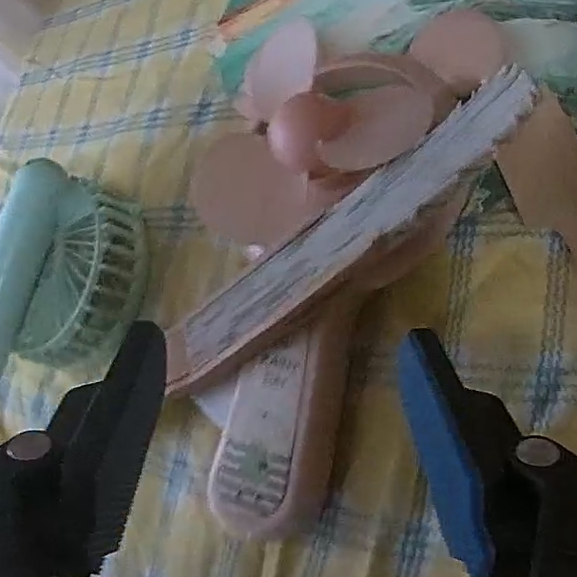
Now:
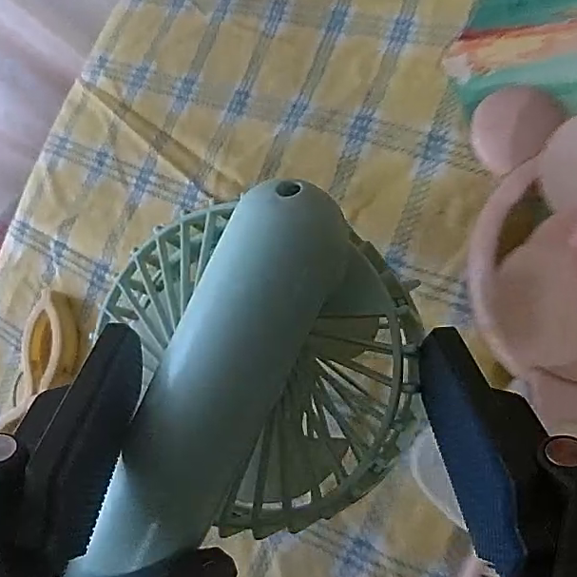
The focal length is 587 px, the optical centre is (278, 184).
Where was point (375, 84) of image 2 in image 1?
[166, 82]
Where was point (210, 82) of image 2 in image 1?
[66, 126]
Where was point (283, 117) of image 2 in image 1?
[109, 132]
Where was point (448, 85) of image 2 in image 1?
[212, 61]
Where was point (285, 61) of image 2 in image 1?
[110, 92]
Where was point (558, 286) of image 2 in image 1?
[260, 167]
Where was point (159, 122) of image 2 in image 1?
hidden
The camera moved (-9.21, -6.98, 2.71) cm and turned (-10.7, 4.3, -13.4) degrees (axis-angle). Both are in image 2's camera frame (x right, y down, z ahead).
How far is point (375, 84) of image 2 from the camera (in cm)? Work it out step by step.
Match in image 1: (166, 82)
Lens distortion: small
Without the rotation = (166, 82) rotated by (10.7, -4.3, 13.4) degrees = (154, -69)
Disparity in x = 154 − 375 = -221 px
Pixels from centre = 154 − 278 = -124 px
Depth = (focal length × move right − pixels from centre × move ahead) / disparity = (587 × (-9.21) − (-124) × 2.71) / (-221) = (-5406.27 − (-336.04)) / (-221) = -5070.23 / (-221) = 22.9 cm
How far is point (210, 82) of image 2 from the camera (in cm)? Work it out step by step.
Match in image 1: (66, 126)
Lens distortion: too large to triangulate
Depth ≈ 25.6 cm
